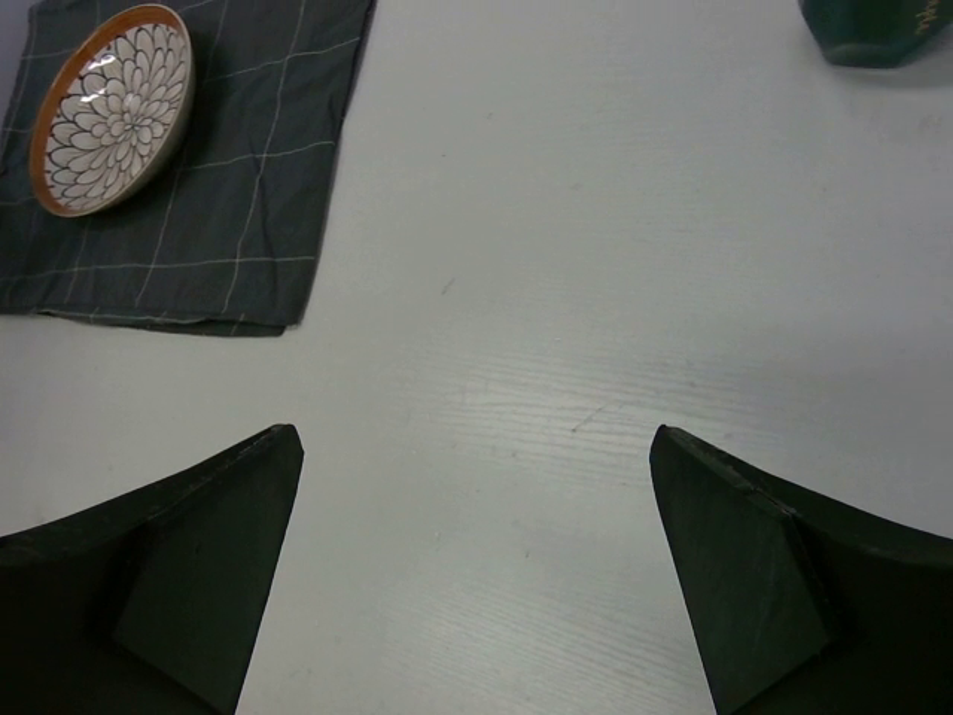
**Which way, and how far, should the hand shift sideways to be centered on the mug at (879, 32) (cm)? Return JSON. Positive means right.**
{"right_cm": 18.1}

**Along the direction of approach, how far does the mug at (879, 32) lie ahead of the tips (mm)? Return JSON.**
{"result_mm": 198}

